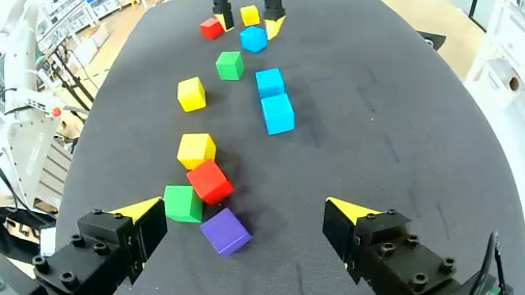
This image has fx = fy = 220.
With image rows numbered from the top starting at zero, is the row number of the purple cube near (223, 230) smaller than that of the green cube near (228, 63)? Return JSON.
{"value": "no"}

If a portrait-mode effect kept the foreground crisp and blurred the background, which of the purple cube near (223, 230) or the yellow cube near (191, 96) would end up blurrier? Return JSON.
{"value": "the yellow cube"}

